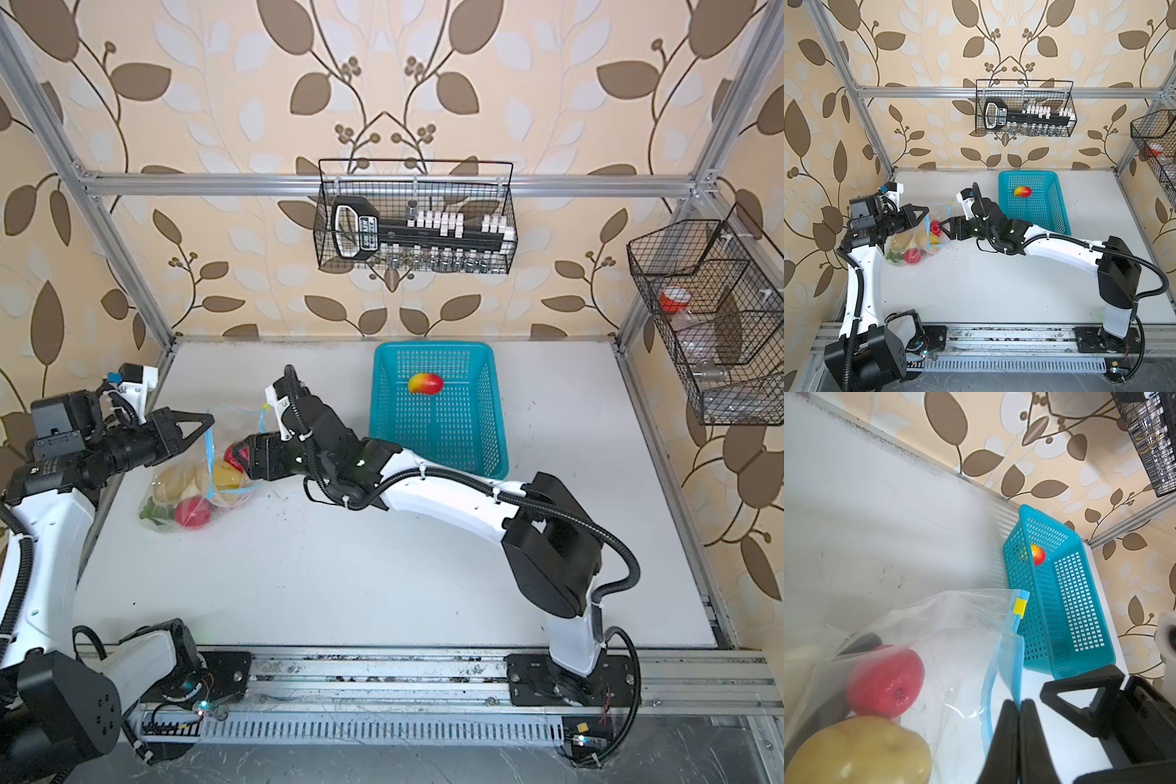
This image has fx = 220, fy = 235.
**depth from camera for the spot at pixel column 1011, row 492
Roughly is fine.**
636 millimetres

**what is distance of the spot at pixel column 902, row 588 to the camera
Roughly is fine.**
364 millimetres

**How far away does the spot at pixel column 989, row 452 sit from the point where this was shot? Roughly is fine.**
517 millimetres

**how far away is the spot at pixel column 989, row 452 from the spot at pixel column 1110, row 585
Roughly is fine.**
713 millimetres

